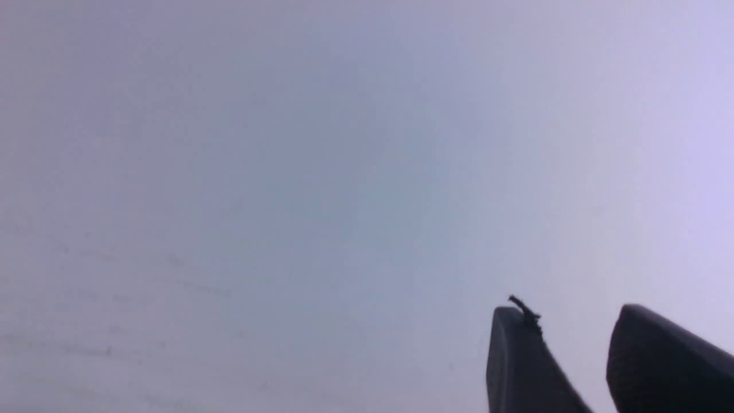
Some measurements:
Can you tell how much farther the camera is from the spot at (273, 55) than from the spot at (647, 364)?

about 19.3 centimeters

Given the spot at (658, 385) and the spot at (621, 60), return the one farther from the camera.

the spot at (621, 60)

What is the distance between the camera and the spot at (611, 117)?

about 30.2 centimeters

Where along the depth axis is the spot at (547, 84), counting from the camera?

about 30.0 centimeters

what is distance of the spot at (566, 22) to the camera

about 30.0 centimeters

